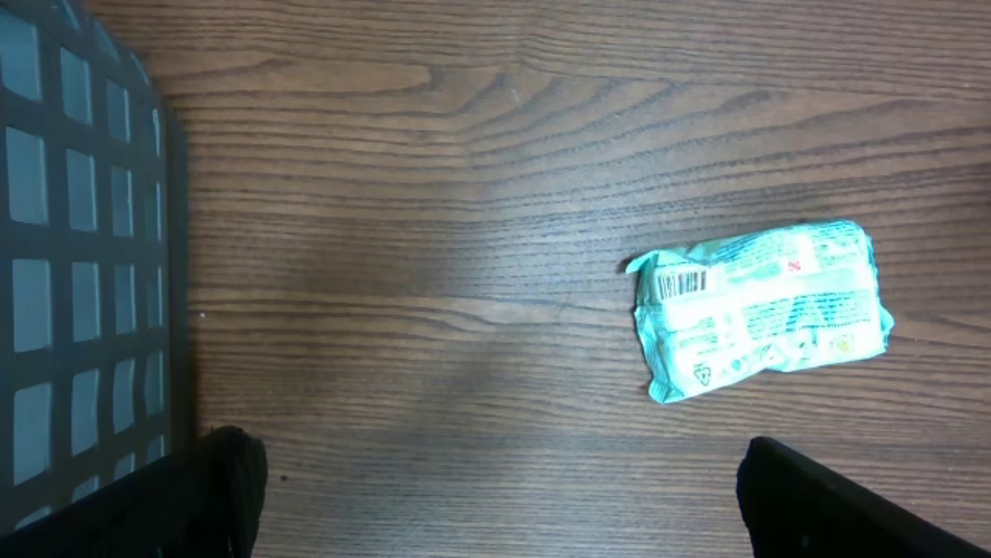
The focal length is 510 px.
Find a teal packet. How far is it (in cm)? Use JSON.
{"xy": [759, 301], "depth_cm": 24.9}
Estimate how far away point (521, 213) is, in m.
0.268
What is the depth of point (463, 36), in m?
0.267
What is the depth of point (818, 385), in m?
0.277
